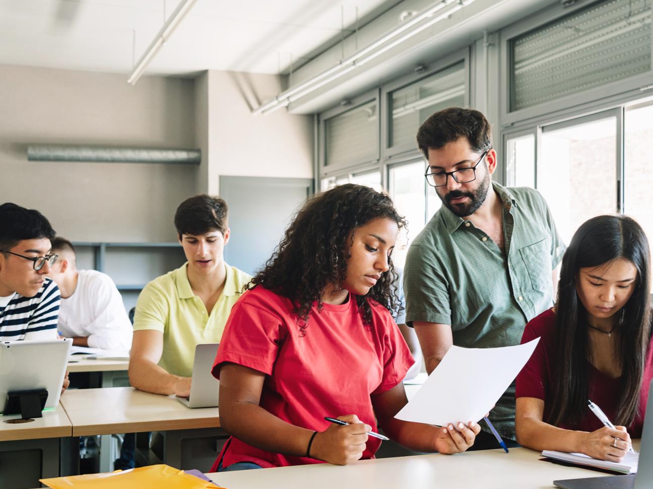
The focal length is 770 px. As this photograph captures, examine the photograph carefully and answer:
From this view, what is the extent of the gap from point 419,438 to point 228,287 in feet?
4.72

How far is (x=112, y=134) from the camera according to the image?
8.41 m

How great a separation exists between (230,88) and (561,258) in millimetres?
6188

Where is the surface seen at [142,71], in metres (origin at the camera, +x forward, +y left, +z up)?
(7.15, 1.67, 1.58)

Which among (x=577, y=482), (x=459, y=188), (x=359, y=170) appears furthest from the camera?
(x=359, y=170)

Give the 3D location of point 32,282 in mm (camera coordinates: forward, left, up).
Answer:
(2718, 1010, -130)

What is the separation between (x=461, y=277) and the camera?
7.52ft

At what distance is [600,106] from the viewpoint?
4405 millimetres

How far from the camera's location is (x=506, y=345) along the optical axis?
2.28m

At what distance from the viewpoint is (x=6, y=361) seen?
2.36 m

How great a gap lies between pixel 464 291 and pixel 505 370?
1.98ft

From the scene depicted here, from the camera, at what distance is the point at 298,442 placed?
1.71 metres

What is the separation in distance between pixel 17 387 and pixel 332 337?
1.12 metres

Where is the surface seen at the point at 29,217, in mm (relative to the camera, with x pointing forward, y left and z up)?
(2710, 1016, 91)

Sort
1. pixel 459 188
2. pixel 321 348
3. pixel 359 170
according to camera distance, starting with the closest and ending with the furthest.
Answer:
1. pixel 321 348
2. pixel 459 188
3. pixel 359 170

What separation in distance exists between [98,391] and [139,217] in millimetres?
5721

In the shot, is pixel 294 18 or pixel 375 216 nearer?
pixel 375 216

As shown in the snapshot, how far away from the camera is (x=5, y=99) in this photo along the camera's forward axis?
815cm

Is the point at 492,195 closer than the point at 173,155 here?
Yes

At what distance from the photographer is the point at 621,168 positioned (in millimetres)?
4369

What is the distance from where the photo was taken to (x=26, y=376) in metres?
2.41

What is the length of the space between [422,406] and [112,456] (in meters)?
2.04

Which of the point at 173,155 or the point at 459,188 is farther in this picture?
the point at 173,155
